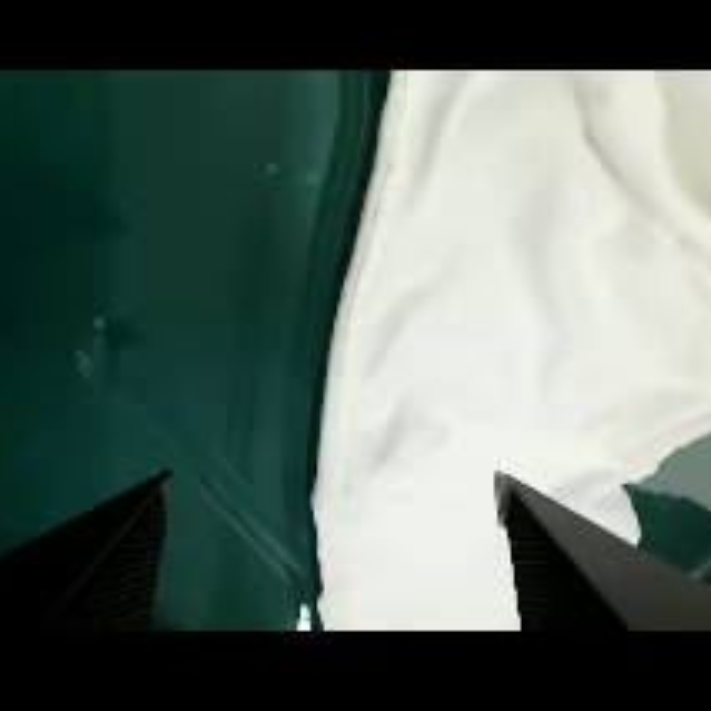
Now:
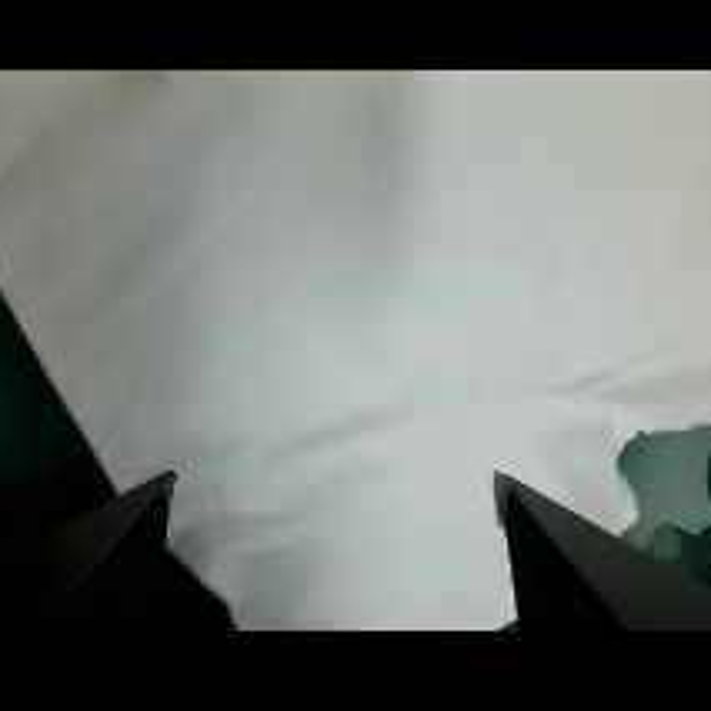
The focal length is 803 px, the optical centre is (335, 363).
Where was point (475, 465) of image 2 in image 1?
[457, 546]
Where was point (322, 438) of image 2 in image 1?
[350, 521]
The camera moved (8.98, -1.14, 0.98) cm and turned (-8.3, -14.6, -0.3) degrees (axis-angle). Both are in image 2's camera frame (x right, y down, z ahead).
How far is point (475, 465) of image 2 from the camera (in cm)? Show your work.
Match in image 1: (457, 546)
Lens distortion: small
Without the rotation = (457, 546) rotated by (8.3, 14.6, 0.3) degrees = (674, 436)
Parallax in x = 674 - 475 = 199 px
Pixels from centre = 674 - 335 = 339 px
Depth = (focal length * move right - pixels from centre * move ahead) / parallax = (803 * 8.98 - 339 * 0.98) / 199 = (7210.94 - 332.22) / 199 = 6878.72 / 199 = 34.6 cm
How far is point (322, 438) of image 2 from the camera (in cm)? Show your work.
Match in image 1: (350, 521)
Lens distortion: small
Without the rotation = (350, 521) rotated by (8.3, 14.6, 0.3) degrees = (558, 406)
Parallax in x = 558 - 322 = 236 px
Pixels from centre = 558 - 335 = 223 px
Depth = (focal length * move right - pixels from centre * move ahead) / parallax = (803 * 8.98 - 223 * 0.98) / 236 = (7210.94 - 218.54) / 236 = 6992.4 / 236 = 29.6 cm
